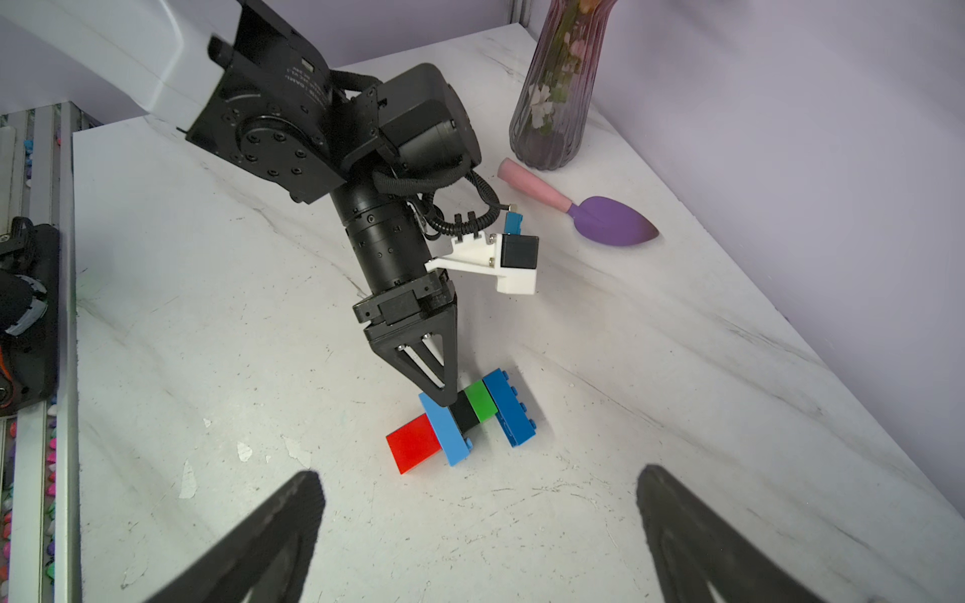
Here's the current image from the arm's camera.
How far do I shift left or right to line up with the purple trowel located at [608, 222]?
6.5 in right, roughly.

what's the forward distance to the purple trowel from the fingertips along the gripper's axis
14.4 in in the pointing direction.

